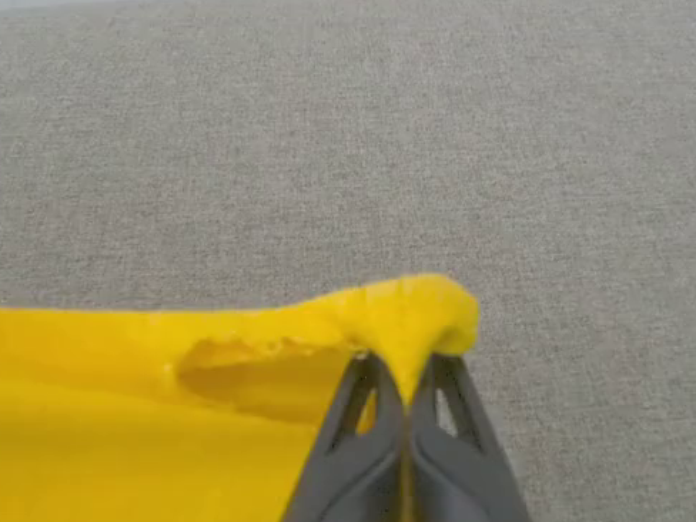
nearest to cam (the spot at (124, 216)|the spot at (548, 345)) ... spot at (548, 345)
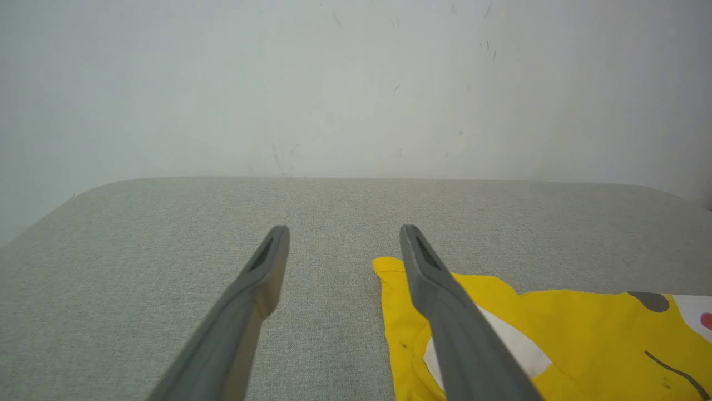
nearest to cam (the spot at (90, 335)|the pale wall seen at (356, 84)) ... spot at (90, 335)
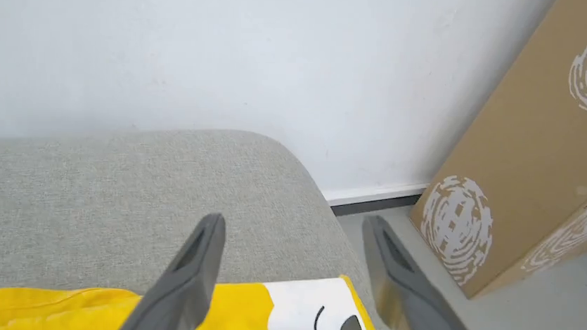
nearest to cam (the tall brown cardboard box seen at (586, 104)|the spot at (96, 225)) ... spot at (96, 225)
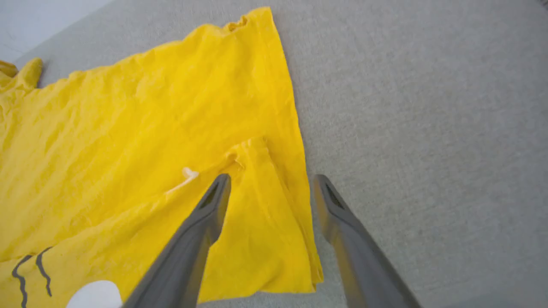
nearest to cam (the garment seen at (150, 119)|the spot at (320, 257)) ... spot at (320, 257)
